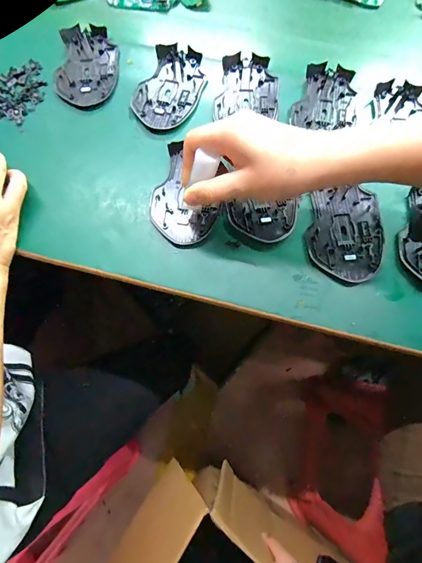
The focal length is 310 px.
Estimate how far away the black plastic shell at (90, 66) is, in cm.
37.3
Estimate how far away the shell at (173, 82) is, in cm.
36.3
